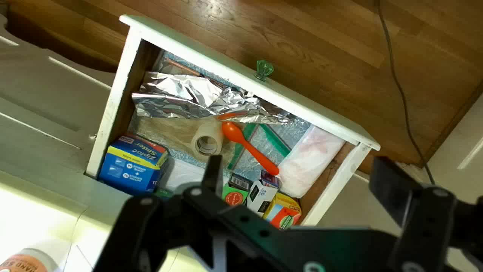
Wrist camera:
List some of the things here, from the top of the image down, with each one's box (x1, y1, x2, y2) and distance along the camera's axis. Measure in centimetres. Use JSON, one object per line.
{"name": "white drawer", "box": [86, 15, 380, 225], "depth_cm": 42.5}
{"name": "crumpled aluminum foil", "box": [132, 72, 295, 124], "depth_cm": 50.0}
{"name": "orange spoon", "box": [222, 121, 279, 176], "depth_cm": 54.7}
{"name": "tape roll", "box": [191, 122, 223, 160], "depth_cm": 55.1}
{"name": "white plastic bag roll", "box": [278, 125, 345, 198], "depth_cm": 52.5}
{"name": "blue Ziploc box", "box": [99, 135, 169, 195], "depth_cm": 52.1}
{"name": "white black box", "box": [247, 181, 278, 216], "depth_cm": 55.1}
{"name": "yellow red box", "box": [263, 193, 301, 229], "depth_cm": 55.5}

